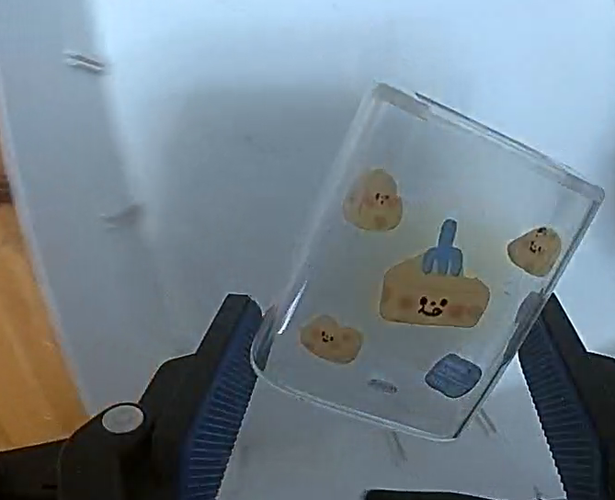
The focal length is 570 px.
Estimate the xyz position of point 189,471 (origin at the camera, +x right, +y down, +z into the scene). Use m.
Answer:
(-0.018, 0.033, 0.078)

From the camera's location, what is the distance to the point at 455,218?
9.6 centimetres

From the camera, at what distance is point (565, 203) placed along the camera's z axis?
0.302ft

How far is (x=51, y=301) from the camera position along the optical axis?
0.480ft

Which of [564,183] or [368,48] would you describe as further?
[368,48]

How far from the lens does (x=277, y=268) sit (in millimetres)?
228

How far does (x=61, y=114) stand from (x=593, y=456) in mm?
178

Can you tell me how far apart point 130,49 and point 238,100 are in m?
0.051

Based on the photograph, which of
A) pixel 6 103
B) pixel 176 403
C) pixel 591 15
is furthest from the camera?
pixel 591 15

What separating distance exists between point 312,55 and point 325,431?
0.158 meters

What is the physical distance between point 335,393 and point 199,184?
13.3 cm

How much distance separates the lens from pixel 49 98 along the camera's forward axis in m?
0.167

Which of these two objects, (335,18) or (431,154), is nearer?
(431,154)

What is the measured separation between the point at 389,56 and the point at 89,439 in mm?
184

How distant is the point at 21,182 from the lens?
143 mm

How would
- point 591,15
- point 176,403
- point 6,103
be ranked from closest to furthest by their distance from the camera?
point 176,403, point 6,103, point 591,15

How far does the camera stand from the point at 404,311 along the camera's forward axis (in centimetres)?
10.1

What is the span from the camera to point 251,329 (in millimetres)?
109

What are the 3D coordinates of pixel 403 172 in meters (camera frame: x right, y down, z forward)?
(0.016, -0.013, 0.095)

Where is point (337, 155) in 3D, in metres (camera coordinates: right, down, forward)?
(0.012, -0.036, 0.217)

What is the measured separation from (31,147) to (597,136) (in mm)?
219

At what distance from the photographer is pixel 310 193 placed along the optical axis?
0.730ft

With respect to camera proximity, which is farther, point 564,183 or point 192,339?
point 192,339
